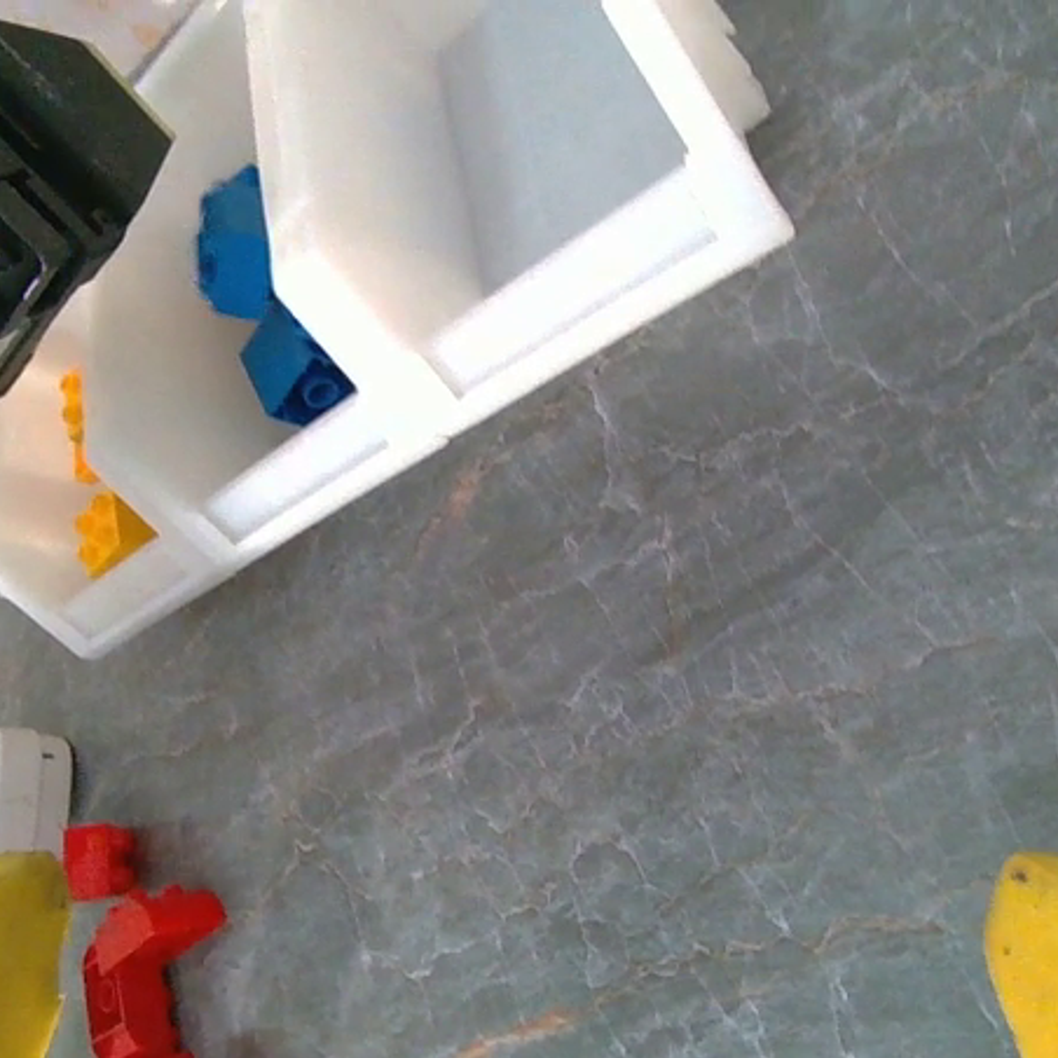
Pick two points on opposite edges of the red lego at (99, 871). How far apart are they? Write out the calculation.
True span ≈ 3.2 cm
Opposite edges: (99, 825), (99, 900)
Apparent span = 900 − 825 = 75 px
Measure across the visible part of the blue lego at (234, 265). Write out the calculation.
True span ≈ 5.5 cm
Opposite edges: (228, 180), (238, 318)
Apparent span = √((238 − 228)² + (318 − 180)²) = 138 px
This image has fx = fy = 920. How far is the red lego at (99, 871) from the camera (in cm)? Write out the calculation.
Distance = focal length × true span / apparent span = 920 × 3.2 / 75 = 39.3 cm
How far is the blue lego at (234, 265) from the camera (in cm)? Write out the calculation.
Distance = focal length × true span / apparent span = 920 × 5.5 / 138 = 36.7 cm
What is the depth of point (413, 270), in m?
0.287
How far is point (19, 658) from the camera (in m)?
0.544
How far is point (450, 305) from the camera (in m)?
0.295
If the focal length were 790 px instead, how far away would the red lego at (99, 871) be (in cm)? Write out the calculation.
Distance = focal length × true span / apparent span = 790 × 3.2 / 75 = 33.7 cm
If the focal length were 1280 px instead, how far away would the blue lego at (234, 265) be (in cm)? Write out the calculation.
Distance = focal length × true span / apparent span = 1280 × 5.5 / 138 = 51.0 cm
